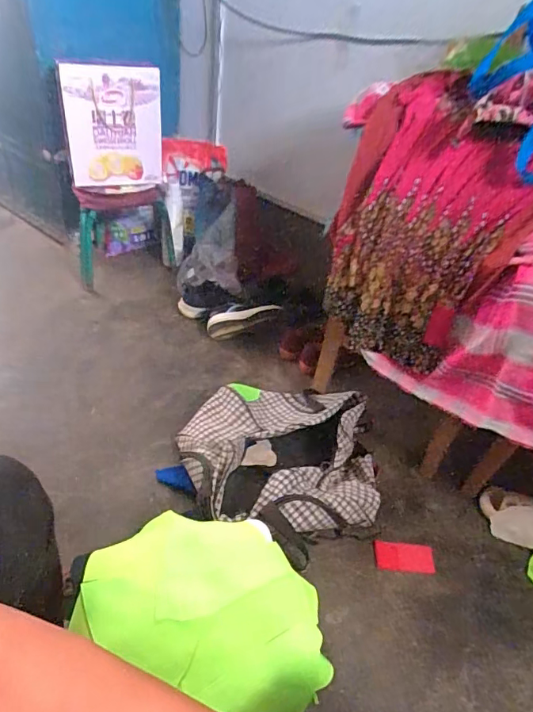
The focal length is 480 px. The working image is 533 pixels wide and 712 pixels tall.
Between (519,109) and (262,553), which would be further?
(519,109)

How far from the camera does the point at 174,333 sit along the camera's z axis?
158.9 centimetres

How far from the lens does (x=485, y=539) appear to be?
3.659 ft

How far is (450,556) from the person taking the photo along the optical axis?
1072 mm

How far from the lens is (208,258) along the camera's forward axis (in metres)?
1.740

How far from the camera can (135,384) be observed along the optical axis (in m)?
1.406

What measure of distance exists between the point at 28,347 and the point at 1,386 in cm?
21.1

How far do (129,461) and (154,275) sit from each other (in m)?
0.862

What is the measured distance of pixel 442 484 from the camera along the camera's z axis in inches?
48.28

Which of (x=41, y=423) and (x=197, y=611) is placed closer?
(x=197, y=611)

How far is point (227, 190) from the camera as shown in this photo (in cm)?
173.8

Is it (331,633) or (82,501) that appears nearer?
(331,633)

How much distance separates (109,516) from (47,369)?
57.8 centimetres

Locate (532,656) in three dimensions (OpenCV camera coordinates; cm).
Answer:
(52.9, 59.7, 90.7)

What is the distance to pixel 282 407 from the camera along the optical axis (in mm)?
1303

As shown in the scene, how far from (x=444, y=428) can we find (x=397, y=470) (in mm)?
161

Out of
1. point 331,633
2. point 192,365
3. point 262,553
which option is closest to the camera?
point 262,553

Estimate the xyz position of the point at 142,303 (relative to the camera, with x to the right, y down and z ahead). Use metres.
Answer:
(-0.434, -0.170, 1.711)

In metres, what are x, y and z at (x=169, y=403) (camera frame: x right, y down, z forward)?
(-0.281, 0.143, 1.361)

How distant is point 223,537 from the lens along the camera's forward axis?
26.31 inches

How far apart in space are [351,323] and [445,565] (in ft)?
1.929

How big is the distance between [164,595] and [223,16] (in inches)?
60.00

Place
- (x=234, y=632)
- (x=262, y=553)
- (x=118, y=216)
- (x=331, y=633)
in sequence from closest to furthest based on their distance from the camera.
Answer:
1. (x=234, y=632)
2. (x=262, y=553)
3. (x=331, y=633)
4. (x=118, y=216)
